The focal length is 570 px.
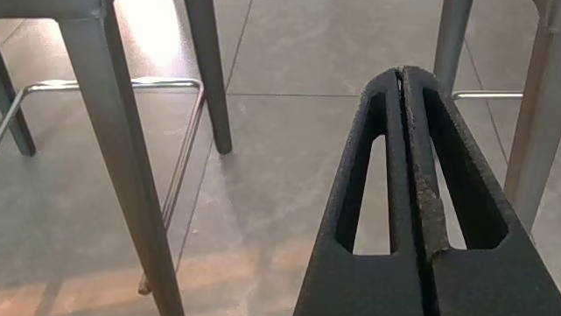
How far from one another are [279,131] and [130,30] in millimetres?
610

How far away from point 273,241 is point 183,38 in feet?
2.420

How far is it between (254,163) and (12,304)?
0.461 m

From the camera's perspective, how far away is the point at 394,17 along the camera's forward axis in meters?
1.576

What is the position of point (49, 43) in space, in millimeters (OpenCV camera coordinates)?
(-589, -299, 1533)

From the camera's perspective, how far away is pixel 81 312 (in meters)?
0.924

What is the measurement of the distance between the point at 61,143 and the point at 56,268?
32.7 cm

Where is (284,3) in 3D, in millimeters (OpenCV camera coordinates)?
(17, -453, 1654)

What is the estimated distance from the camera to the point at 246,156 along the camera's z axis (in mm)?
1174

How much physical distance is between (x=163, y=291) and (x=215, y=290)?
0.599 feet

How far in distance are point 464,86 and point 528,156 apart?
2.662ft

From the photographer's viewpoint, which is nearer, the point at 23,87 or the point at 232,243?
the point at 232,243

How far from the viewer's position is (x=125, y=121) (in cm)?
59.6

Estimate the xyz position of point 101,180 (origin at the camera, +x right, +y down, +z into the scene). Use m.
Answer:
(-0.332, 0.041, 1.139)

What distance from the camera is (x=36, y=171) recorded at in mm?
1167

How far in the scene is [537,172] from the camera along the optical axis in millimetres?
578

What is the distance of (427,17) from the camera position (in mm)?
1566

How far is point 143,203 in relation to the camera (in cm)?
66.8

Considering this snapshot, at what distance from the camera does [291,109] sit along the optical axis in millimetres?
1277
